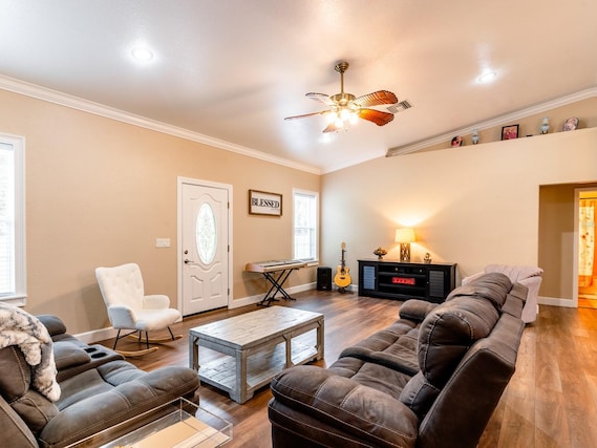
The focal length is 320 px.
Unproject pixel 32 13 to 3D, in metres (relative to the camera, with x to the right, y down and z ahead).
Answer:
(-1.88, -1.49, 2.20)

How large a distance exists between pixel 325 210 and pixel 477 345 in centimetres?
620

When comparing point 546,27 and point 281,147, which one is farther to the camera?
point 281,147

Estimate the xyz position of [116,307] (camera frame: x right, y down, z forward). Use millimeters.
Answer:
(-1828, 844, 3177)

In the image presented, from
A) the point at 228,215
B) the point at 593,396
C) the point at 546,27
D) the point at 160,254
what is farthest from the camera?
the point at 228,215

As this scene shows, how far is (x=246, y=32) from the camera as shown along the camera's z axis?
2.64 metres

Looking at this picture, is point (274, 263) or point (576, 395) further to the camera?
point (274, 263)

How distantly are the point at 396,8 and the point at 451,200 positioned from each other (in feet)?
13.2

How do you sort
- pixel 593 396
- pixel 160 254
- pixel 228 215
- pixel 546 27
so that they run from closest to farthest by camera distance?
pixel 593 396 < pixel 546 27 < pixel 160 254 < pixel 228 215

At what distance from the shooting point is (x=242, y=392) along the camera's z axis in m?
2.38

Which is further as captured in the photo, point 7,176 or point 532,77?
point 532,77

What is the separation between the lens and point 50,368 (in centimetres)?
120

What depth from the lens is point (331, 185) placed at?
23.9ft

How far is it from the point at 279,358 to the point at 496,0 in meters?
3.61

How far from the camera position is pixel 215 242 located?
504 cm

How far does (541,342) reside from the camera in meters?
3.83

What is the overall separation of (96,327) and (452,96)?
5391 millimetres

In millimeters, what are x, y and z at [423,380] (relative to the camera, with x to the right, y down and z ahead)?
(520, 654, 1379)

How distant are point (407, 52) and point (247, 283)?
411 cm

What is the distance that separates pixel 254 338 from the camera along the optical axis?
2.52 meters

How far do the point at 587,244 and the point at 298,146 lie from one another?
18.1ft

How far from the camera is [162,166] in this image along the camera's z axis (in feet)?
14.1

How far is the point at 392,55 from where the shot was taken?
3.26 metres
